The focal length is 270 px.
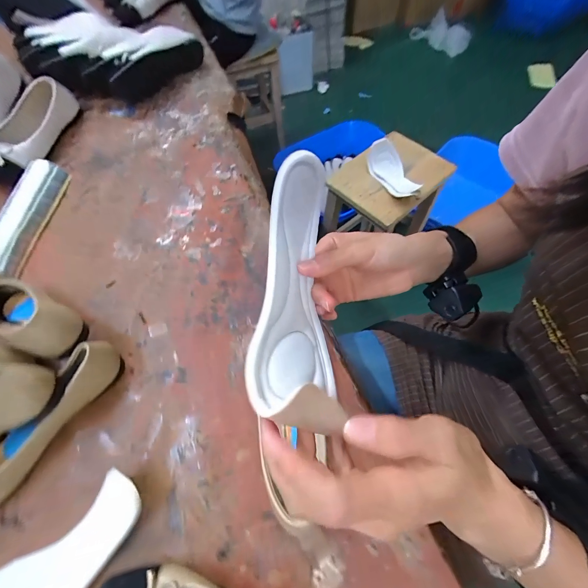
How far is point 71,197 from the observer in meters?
0.53

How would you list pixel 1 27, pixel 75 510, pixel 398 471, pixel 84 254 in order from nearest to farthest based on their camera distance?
pixel 398 471 < pixel 75 510 < pixel 84 254 < pixel 1 27

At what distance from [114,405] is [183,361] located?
4.09 inches

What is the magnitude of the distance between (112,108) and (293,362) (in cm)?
78.6

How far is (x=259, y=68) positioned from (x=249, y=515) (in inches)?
53.19

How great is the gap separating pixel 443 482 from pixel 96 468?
0.40 meters

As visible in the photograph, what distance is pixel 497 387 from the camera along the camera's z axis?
0.33m

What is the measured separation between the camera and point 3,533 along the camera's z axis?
0.31 m

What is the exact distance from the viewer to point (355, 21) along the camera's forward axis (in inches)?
64.97

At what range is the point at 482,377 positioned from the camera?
13.64 inches

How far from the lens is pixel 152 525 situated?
0.31 meters

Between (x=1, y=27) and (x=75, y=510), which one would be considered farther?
(x=1, y=27)

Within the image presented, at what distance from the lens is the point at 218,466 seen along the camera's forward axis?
0.33 m

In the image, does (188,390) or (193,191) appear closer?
(188,390)

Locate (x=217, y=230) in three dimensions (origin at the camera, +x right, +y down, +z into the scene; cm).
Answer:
(-13.4, -11.1, 47.9)

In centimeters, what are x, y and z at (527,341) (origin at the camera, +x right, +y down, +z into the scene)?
(23.8, 4.8, 27.9)

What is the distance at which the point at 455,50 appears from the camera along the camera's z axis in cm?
168.9

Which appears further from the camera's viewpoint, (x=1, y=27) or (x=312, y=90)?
(x=312, y=90)

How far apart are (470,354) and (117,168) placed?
719 mm

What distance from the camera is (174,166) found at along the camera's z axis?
21.83 inches

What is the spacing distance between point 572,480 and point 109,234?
68.6 cm

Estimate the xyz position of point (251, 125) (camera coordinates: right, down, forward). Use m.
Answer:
(-0.194, -0.778, 1.264)

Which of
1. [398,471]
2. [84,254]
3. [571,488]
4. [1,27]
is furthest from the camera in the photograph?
[1,27]
